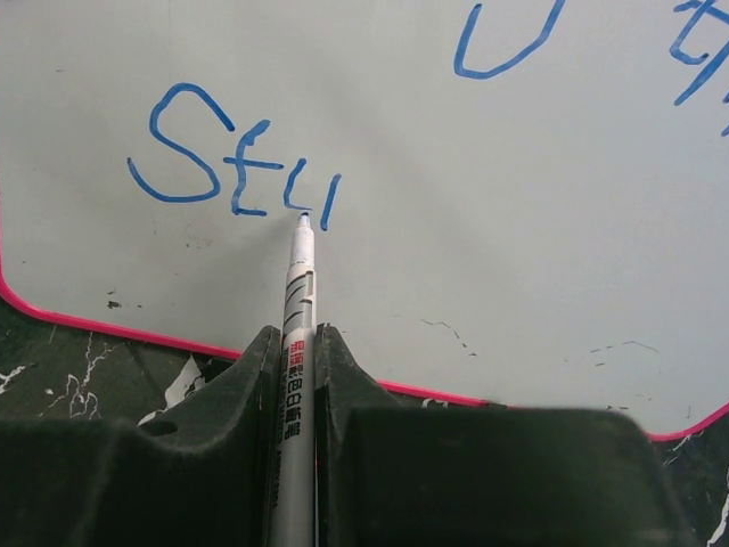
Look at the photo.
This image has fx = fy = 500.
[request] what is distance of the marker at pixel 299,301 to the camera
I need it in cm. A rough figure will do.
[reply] Looks like 15 centimeters.
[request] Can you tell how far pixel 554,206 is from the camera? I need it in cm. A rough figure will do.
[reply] Around 22 centimeters.
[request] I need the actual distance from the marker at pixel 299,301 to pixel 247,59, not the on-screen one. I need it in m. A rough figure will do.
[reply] Best guess: 0.08 meters.
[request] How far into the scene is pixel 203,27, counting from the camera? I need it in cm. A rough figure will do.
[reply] 15 centimeters.
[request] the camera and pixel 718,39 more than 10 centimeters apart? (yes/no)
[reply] yes
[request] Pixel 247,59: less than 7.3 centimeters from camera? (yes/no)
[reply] no
